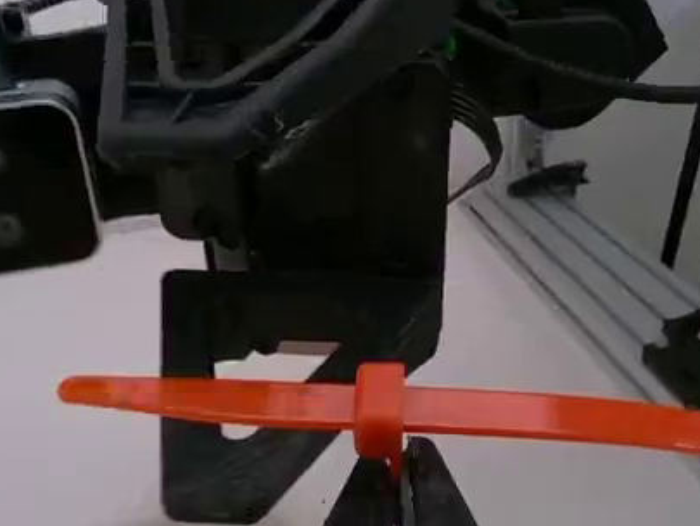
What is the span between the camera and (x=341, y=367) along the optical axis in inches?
5.38

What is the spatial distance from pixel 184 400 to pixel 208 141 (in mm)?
39

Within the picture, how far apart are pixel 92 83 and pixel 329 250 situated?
71mm

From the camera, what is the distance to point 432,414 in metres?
0.082

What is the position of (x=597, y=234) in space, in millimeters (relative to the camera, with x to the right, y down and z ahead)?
(279, -32, 745)

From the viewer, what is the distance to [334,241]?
0.536 ft

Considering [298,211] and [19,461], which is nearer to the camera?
[298,211]

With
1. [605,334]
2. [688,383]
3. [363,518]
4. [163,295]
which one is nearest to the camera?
[363,518]

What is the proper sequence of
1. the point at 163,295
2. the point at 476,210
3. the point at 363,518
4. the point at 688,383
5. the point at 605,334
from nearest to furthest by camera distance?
the point at 363,518, the point at 163,295, the point at 688,383, the point at 605,334, the point at 476,210

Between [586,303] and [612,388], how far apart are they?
0.101m

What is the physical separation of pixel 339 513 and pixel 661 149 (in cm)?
104.5

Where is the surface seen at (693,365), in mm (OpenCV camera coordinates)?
(260, 78, 496)

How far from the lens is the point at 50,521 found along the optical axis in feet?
1.541

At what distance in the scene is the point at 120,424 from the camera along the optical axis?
1.818 ft

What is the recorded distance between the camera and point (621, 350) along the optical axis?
0.569 metres

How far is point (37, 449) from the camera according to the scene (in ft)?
1.750

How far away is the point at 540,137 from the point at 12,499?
0.744 m

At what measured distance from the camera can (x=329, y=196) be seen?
15.9cm

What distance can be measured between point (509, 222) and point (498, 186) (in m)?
0.104

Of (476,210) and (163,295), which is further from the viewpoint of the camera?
(476,210)

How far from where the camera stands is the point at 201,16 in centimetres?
13.1

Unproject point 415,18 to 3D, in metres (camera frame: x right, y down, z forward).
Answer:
(0.012, -0.044, 0.120)

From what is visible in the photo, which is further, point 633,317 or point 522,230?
point 522,230
